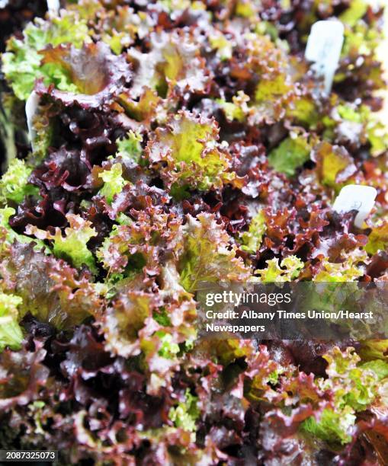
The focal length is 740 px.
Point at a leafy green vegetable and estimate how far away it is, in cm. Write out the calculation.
Position in the image: (190, 153)
Endpoints: (158, 128), (222, 183)
Apparent span = √((222 − 158)² + (183 − 128)²) = 84 px
Physical span ≈ 5.5 cm
Distance from the camera = focal length × physical span ÷ apparent span = 740 × 5.5 ÷ 84 = 48.5 cm
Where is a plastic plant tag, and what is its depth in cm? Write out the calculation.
Position in the image: (325, 49)
Endpoints: (325, 92), (326, 20)
Apparent span = √((326 − 325)² + (92 − 20)²) = 72 px
Physical span ≈ 5.7 cm
Distance from the camera = focal length × physical span ÷ apparent span = 740 × 5.7 ÷ 72 = 58.6 cm
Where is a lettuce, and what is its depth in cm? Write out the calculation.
Position in the image: (70, 241)
Endpoints: (28, 225), (94, 258)
Apparent span = √((94 − 28)² + (258 − 225)²) = 74 px
Physical span ≈ 4.3 cm
Distance from the camera = focal length × physical span ÷ apparent span = 740 × 4.3 ÷ 74 = 43.0 cm
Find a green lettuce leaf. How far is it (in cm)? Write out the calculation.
Position in the image: (208, 254)
Endpoints: (189, 215), (219, 280)
Apparent span = √((219 − 189)² + (280 − 215)²) = 72 px
Physical span ≈ 4.2 cm
Distance from the camera = focal length × physical span ÷ apparent span = 740 × 4.2 ÷ 72 = 43.2 cm
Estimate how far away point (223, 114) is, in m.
0.530
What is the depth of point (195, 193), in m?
0.481
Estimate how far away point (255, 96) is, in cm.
55.9
